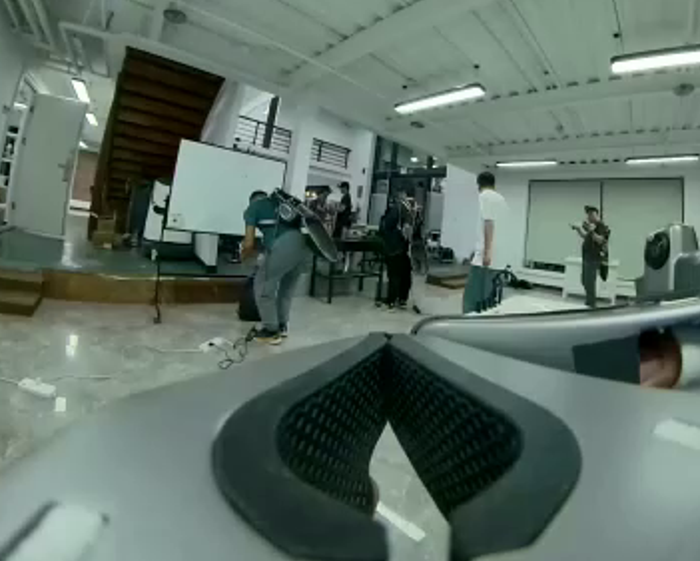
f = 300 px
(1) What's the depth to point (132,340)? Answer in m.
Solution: 2.187 m
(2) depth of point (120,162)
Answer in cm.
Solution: 396.9 cm
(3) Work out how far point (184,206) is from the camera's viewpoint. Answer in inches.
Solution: 105.5 in
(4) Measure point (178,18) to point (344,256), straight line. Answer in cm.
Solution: 342.6 cm
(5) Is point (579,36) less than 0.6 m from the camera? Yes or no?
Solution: No
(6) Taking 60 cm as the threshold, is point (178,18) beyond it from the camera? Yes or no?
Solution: Yes
